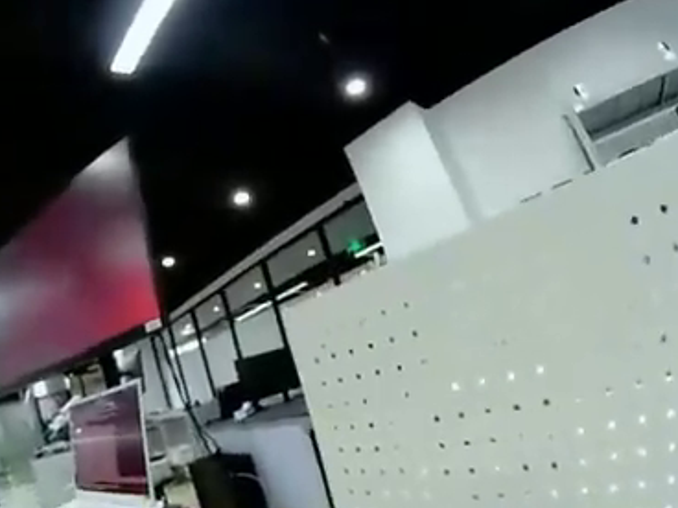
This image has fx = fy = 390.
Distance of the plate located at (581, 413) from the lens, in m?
approx. 0.228 m
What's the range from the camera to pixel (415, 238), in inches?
approx. 108.5 in
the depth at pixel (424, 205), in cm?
approx. 270.6 cm
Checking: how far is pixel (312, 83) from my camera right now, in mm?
approx. 2978 mm
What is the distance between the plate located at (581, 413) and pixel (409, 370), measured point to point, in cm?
approx. 15.7 cm
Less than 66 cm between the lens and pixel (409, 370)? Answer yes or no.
yes
